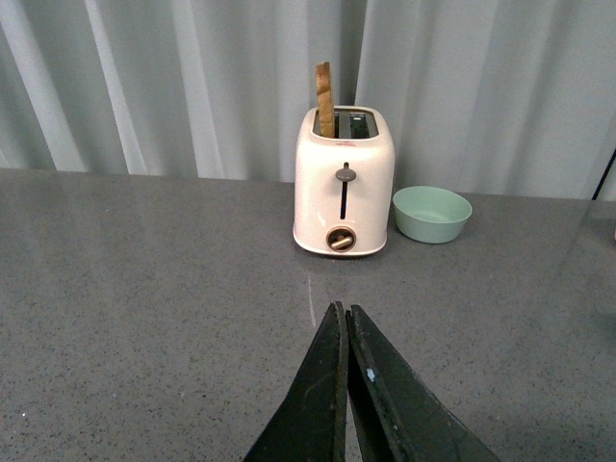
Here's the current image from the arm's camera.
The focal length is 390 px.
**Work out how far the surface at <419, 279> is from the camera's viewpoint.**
20.1in.

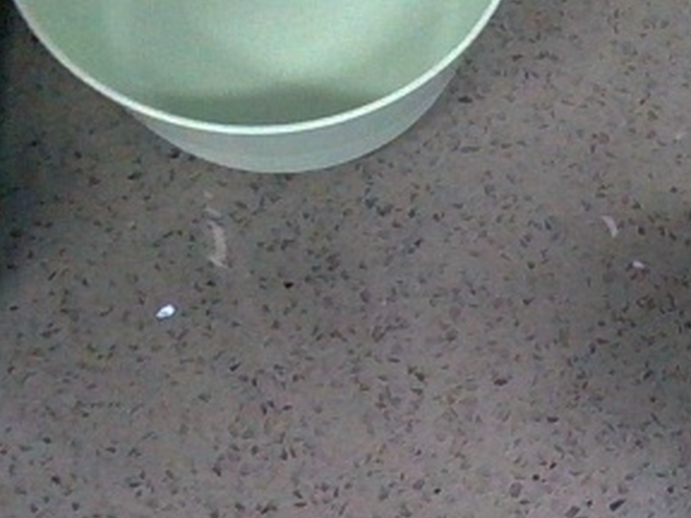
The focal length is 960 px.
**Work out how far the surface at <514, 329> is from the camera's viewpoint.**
9.4in.

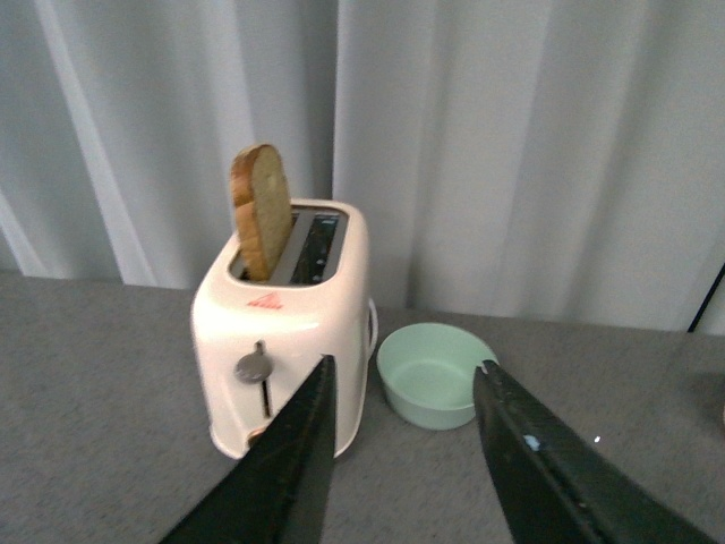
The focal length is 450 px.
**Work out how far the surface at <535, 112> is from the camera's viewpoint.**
17.6in.

